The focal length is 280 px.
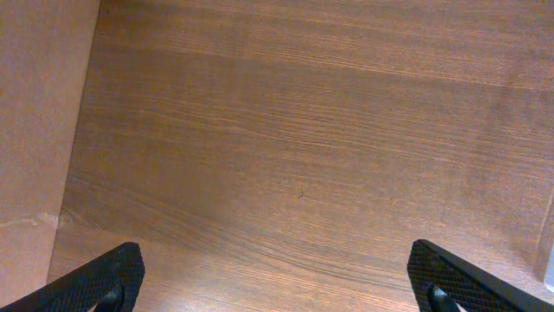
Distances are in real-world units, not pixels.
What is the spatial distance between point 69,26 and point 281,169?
36.6cm

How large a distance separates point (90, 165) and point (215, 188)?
0.201 metres

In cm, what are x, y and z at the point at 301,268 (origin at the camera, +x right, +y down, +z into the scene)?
(3.1, 14.4, 36.2)

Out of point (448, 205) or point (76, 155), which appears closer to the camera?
point (448, 205)

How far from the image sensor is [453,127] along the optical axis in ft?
1.134

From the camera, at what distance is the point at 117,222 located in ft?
1.336

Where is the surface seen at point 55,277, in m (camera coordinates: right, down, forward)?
(-0.335, 0.182, 0.419)

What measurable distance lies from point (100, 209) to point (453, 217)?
0.481 meters

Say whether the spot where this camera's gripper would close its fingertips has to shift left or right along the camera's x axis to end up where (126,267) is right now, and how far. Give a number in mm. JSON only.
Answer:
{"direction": "left", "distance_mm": 45}

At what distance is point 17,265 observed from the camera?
1.262 feet

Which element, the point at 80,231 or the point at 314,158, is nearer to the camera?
the point at 314,158

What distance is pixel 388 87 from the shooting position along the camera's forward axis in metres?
0.361

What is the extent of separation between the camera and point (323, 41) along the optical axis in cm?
37.8

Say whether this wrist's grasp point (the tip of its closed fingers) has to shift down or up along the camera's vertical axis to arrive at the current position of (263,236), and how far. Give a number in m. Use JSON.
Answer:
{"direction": "down", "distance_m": 0.071}

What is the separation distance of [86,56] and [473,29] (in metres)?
0.550

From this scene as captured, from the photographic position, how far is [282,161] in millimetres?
376

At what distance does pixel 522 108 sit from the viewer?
335mm

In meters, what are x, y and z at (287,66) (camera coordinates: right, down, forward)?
(0.013, -0.123, 0.383)

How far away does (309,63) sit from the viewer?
0.379 meters

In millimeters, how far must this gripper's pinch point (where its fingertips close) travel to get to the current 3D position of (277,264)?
292

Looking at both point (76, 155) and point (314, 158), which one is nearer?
point (314, 158)

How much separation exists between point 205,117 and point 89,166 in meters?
0.197

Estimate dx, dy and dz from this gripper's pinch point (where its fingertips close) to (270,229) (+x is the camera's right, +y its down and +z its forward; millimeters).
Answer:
(-9, 62, 277)

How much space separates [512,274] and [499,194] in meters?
0.093

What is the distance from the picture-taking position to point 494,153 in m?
0.336
